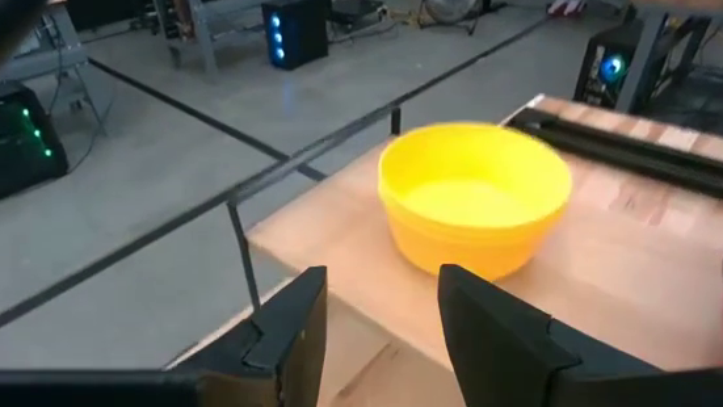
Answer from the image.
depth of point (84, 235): 74 in
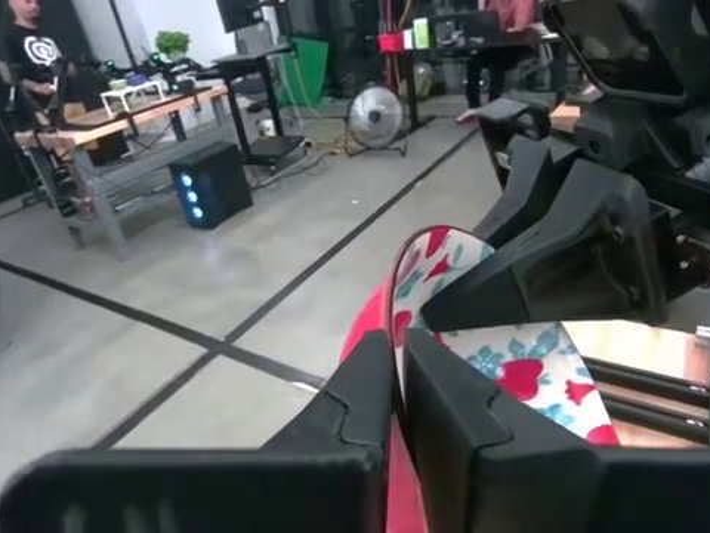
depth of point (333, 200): 136 in
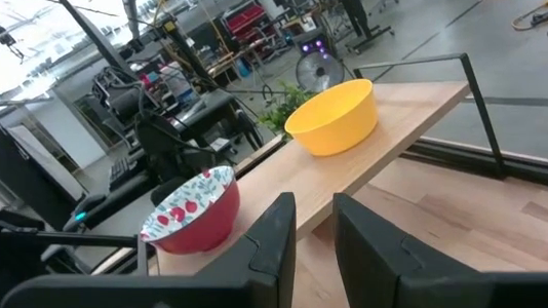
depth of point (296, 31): 174 in
